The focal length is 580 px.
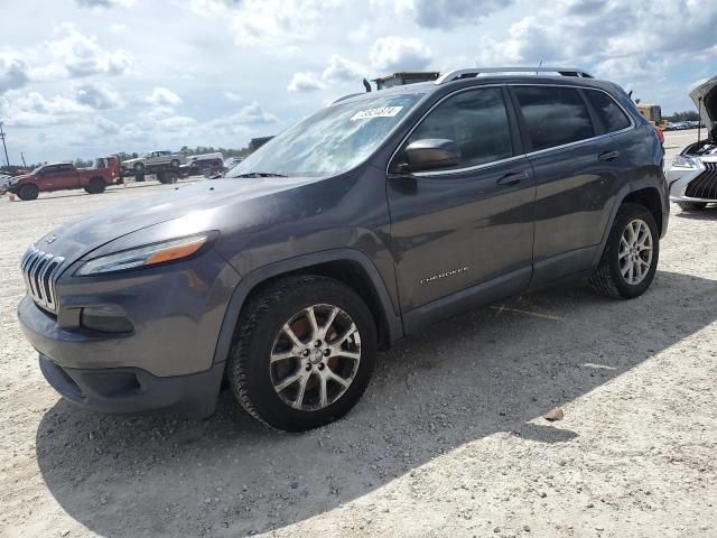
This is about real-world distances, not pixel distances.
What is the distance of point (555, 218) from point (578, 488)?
2.05m

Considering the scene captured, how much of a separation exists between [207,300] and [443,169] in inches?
62.5

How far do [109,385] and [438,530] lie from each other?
1.54 m

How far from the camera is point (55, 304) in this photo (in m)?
2.65

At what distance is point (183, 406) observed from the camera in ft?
8.60

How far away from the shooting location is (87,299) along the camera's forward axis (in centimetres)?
251

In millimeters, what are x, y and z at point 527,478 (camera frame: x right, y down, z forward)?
(715, 885, 2469)

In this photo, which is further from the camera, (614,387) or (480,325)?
(480,325)

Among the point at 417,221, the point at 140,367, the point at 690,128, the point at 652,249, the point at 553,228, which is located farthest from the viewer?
the point at 690,128

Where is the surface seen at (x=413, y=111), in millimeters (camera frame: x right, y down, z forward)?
(321, -911, 3373)

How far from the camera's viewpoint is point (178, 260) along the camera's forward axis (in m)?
2.50

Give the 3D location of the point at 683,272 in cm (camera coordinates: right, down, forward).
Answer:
(304, 4, 544)

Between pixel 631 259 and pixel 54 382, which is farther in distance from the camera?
pixel 631 259

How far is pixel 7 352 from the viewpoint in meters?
4.42

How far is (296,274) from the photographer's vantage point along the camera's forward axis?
289 cm

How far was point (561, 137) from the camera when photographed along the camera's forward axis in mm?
4117

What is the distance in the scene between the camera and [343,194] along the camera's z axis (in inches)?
117

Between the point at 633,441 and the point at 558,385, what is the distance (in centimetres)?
66

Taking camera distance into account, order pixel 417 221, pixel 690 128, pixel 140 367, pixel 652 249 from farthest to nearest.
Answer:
pixel 690 128 > pixel 652 249 > pixel 417 221 > pixel 140 367

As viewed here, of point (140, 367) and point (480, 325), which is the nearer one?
point (140, 367)

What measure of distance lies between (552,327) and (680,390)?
116 centimetres

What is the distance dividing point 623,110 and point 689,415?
272 cm

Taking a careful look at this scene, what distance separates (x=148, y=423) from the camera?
3201mm
